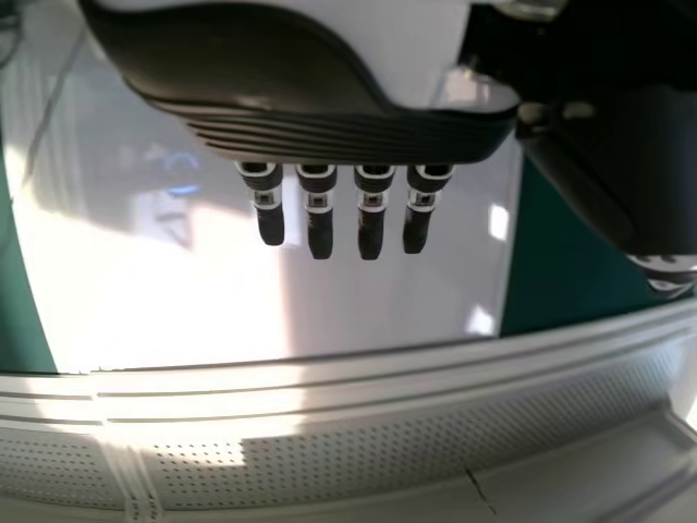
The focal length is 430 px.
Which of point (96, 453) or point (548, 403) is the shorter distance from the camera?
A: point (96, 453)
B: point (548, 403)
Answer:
A
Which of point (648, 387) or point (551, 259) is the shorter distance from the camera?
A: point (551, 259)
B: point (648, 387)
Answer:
A
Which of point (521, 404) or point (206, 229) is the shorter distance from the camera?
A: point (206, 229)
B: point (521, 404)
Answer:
A
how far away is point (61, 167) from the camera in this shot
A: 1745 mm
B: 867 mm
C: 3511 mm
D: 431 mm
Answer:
D
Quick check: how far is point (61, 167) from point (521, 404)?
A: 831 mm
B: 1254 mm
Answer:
A
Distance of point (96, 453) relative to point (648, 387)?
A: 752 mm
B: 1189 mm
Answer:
B
